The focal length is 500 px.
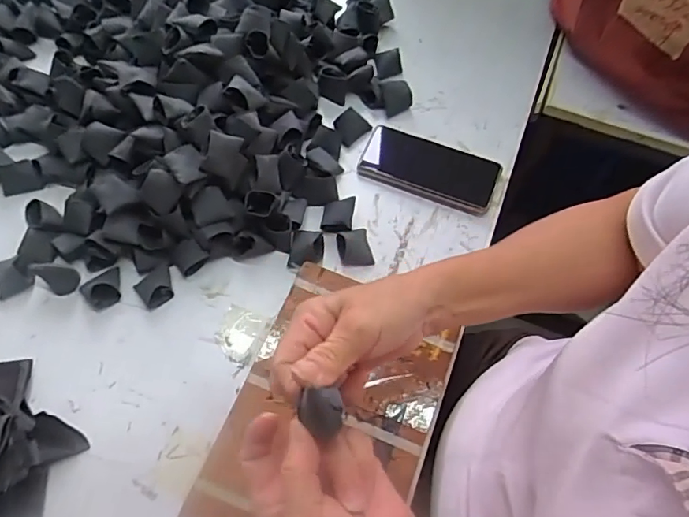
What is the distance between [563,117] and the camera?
66.8 centimetres

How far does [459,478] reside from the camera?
0.435 meters

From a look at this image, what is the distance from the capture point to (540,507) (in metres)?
0.305

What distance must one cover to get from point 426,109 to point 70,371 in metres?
0.513

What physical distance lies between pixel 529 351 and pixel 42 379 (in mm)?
479

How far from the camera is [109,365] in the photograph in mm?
505

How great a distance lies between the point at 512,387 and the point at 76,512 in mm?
404

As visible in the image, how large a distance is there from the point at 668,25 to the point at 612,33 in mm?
64

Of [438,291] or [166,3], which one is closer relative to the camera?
[438,291]

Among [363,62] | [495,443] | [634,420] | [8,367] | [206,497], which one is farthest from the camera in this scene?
[363,62]

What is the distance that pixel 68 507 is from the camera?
1.480 feet

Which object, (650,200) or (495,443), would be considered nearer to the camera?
(650,200)

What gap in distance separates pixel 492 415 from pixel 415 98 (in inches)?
16.33

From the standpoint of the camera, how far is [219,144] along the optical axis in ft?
1.682

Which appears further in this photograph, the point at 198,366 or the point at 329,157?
the point at 329,157

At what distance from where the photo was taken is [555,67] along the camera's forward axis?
2.259ft

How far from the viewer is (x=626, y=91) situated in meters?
0.625

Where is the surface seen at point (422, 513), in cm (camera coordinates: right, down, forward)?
(7.2, 23.7, 46.9)

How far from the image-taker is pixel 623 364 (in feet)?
0.922

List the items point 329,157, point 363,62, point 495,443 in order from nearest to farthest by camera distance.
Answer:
point 495,443
point 329,157
point 363,62

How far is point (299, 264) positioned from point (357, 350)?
0.842ft

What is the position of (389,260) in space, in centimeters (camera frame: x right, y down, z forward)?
(5.0, 0.2, 56.5)

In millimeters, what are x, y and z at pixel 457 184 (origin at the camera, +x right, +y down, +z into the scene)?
(134, -87, 597)
